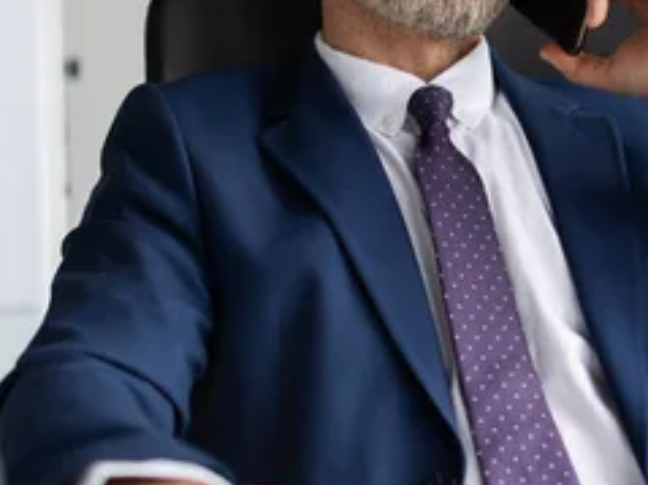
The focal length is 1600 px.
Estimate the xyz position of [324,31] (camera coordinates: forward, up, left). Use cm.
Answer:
(164, 22, 0)

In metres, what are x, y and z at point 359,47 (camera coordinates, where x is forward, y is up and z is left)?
(1.61, 0.20, -0.04)

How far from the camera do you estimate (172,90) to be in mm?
1492

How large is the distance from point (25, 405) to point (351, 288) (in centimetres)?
44

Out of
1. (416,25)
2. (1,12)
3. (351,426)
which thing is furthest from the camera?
(1,12)

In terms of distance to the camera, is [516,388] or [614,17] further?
[614,17]

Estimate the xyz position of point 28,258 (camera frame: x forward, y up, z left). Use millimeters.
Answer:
(2379, -23, 427)

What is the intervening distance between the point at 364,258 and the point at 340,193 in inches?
2.8

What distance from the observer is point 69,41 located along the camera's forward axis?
2353mm

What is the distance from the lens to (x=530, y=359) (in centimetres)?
136

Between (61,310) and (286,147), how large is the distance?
0.30 metres

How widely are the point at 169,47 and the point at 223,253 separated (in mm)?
302

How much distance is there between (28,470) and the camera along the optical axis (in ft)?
2.92

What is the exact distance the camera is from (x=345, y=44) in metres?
1.61

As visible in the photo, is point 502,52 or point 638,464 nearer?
point 638,464

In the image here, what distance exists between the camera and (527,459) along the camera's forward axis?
131 cm

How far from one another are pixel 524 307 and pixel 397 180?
175mm

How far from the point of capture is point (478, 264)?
1401 millimetres

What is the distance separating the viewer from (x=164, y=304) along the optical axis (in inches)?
51.6

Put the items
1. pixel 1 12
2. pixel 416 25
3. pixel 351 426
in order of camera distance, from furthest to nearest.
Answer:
pixel 1 12, pixel 416 25, pixel 351 426

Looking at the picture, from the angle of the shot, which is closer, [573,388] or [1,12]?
[573,388]

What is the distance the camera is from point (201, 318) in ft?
4.46

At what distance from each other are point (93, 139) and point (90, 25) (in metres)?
0.17
